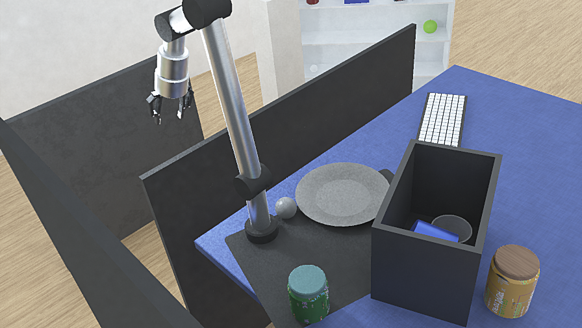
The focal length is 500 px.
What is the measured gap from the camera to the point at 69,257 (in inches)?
35.73

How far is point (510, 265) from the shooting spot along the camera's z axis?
0.959 metres

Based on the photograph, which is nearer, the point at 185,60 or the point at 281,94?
the point at 185,60

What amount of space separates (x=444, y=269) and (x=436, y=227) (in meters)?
0.119

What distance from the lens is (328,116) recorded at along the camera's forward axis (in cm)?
176.6

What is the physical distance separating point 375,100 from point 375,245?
41.19 inches

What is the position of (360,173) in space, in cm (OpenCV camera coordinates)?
(19.3, 2.6, 140.1)

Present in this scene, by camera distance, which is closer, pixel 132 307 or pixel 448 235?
pixel 132 307

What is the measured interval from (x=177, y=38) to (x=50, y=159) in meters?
1.248

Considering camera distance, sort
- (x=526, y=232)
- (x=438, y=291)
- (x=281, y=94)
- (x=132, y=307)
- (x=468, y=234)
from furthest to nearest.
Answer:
(x=281, y=94), (x=526, y=232), (x=468, y=234), (x=438, y=291), (x=132, y=307)

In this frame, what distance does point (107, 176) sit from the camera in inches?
90.89

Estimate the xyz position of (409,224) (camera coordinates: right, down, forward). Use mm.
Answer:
(295, 149, 1246)

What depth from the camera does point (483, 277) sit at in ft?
3.626

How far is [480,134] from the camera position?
151.3 centimetres

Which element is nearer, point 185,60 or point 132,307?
point 132,307

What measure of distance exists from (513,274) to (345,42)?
75.56 inches

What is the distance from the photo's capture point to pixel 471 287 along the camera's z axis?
3.078ft

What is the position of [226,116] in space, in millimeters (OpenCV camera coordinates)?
(-136, -99, 1052)

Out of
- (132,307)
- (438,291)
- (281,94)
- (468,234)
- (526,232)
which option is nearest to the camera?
(132,307)

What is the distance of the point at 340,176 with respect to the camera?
140.9cm

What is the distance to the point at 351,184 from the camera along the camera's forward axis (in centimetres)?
138.2

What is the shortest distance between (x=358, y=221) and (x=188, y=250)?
583 millimetres

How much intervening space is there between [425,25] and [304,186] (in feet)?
5.290
